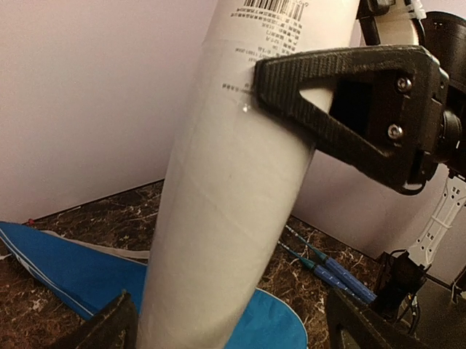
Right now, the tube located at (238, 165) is 2.3 inches from the gripper tips.
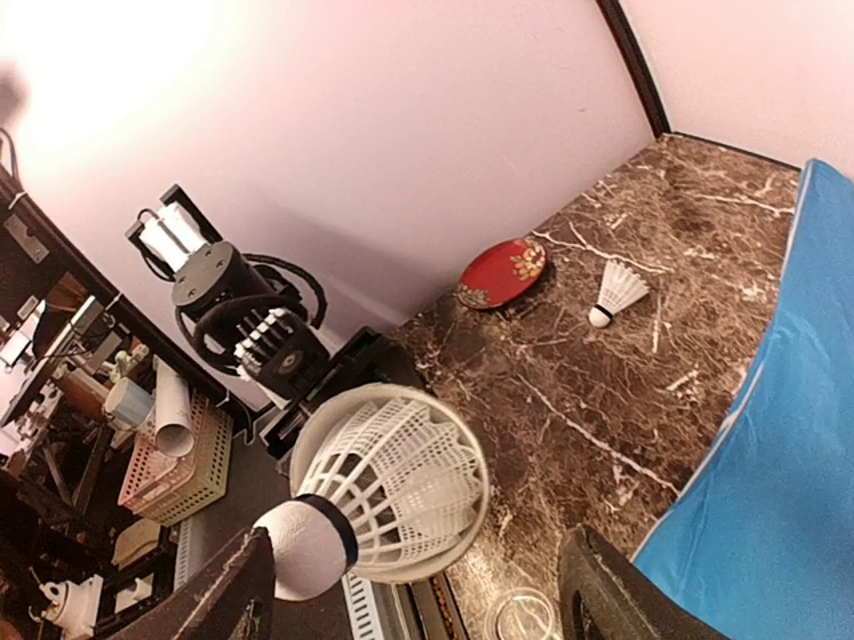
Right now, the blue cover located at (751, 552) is 13.4 inches from the gripper tips.
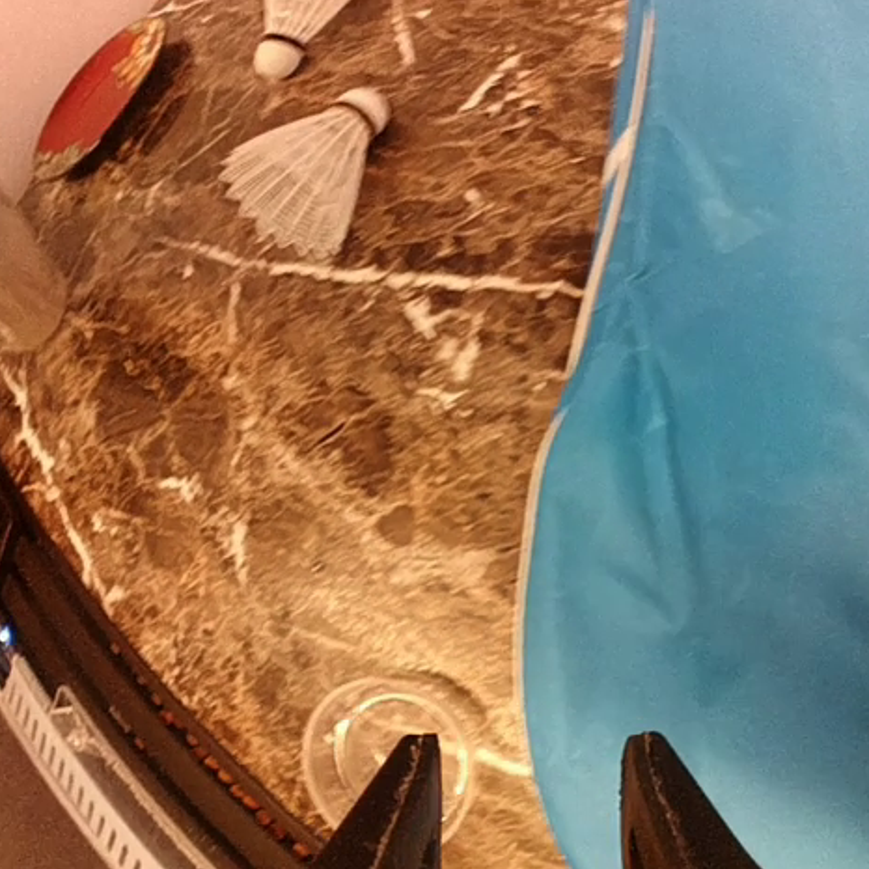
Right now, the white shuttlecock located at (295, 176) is 9.0 inches from the gripper tips.
